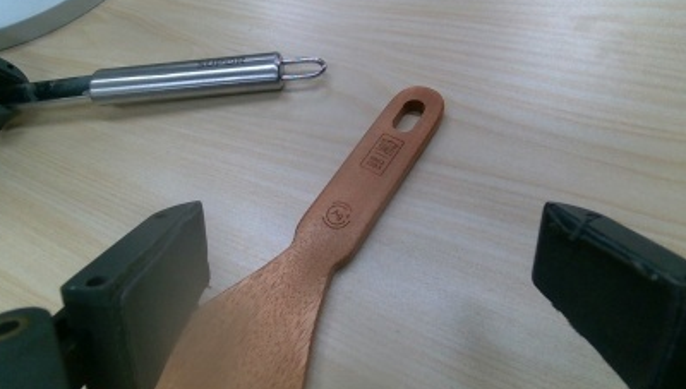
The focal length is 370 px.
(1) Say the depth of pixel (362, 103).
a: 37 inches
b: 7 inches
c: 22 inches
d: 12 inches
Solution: b: 7 inches
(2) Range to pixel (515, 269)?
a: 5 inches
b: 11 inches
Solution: a: 5 inches
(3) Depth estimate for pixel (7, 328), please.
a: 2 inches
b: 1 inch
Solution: a: 2 inches
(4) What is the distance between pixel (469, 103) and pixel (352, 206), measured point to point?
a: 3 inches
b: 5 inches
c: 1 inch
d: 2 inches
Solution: a: 3 inches
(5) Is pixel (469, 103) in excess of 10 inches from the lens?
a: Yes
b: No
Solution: b: No
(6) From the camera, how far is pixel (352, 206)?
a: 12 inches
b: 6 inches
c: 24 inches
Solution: b: 6 inches
